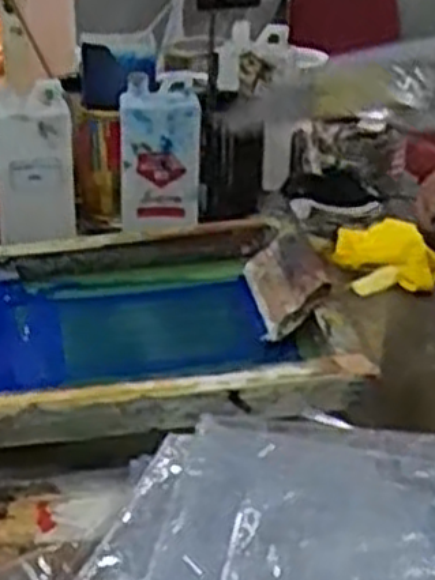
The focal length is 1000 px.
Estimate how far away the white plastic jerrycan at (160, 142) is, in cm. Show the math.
Edges: (144, 73), (144, 230)
True span ≈ 19.4 cm
Span in pixels = 230 - 73 = 157 px
Distance from the camera = focal length * true span / span in pixels = 1000 * 19.4 / 157 = 123.6 cm
